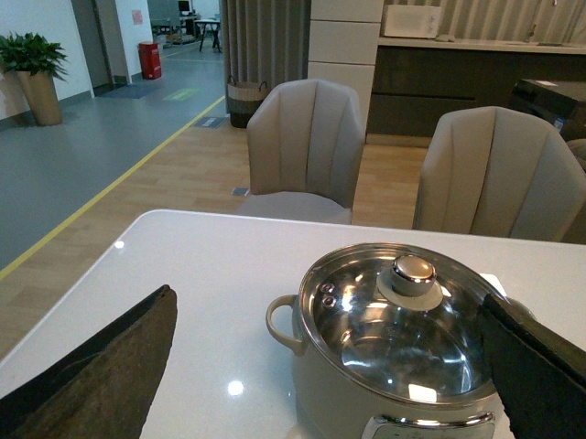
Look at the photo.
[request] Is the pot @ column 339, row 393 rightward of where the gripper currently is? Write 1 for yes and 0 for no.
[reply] 1
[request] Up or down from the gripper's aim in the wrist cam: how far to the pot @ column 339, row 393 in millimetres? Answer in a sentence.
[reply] It's 235 mm down.
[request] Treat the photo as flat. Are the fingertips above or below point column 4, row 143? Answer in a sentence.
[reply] The fingertips appear below point column 4, row 143 in the photo.
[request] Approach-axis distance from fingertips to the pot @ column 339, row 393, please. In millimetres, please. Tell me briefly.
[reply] Approx. 137 mm.
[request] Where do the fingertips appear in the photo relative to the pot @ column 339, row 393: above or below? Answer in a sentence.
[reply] The fingertips appear above the pot @ column 339, row 393 in the photo.
